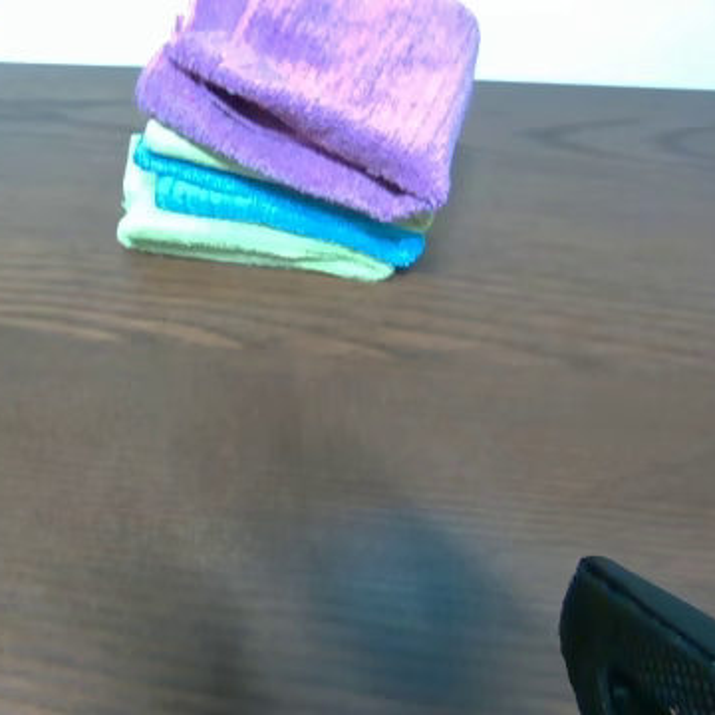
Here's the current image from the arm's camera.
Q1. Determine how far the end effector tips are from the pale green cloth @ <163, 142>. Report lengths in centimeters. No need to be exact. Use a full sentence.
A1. Measured at the fingertips, my distance to the pale green cloth @ <163, 142> is 27 centimeters.

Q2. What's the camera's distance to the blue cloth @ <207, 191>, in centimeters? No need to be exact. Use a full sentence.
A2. The camera is separated from the blue cloth @ <207, 191> by 34 centimeters.

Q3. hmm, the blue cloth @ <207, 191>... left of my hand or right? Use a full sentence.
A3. In the photo, the blue cloth @ <207, 191> is found to the left of the gripper.

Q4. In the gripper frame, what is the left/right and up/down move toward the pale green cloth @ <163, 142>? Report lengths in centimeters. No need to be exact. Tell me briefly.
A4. Shift 5 centimeters to the left and 3 centimeters up.

